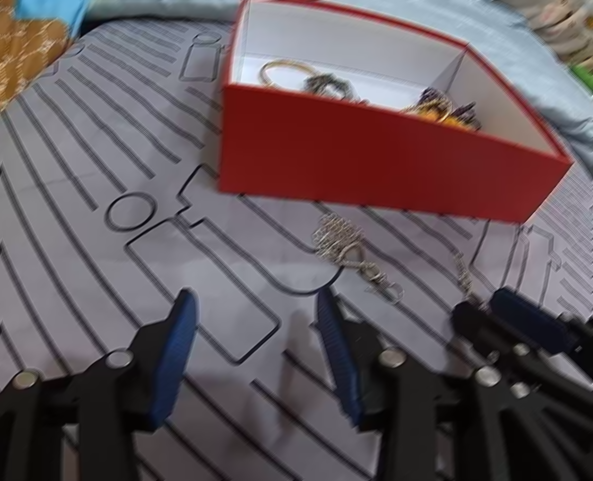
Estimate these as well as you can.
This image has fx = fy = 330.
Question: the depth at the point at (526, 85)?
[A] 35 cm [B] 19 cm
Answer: [A] 35 cm

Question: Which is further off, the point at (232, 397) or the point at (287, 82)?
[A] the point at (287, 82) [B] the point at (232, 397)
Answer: [A] the point at (287, 82)

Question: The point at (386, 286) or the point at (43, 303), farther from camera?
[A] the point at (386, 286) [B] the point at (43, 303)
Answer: [A] the point at (386, 286)

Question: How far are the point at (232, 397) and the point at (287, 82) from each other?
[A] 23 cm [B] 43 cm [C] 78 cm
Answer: [A] 23 cm

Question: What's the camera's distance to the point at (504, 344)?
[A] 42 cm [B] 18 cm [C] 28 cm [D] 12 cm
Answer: [D] 12 cm

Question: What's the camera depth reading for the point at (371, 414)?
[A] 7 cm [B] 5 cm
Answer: [A] 7 cm

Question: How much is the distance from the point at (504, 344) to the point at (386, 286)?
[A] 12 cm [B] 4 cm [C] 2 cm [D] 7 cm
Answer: [D] 7 cm

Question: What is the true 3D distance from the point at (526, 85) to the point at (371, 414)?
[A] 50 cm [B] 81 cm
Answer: [A] 50 cm

